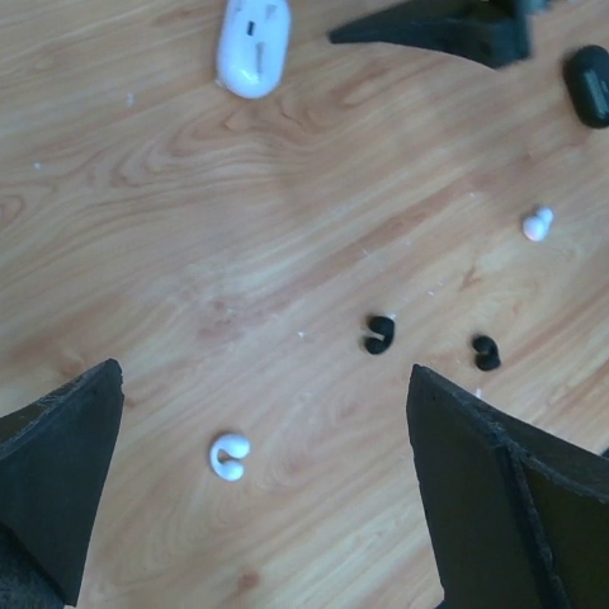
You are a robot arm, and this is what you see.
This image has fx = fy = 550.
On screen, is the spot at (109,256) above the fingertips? Yes.
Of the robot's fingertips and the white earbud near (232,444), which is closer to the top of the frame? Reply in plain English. The robot's fingertips are closer to the top edge than the white earbud near (232,444).
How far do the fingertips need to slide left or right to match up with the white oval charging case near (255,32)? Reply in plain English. Roughly 0.006 meters to the left for the white oval charging case.
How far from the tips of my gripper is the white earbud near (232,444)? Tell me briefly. Estimated at 0.197 meters.
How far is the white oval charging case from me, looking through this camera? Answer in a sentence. That's 0.314 meters.
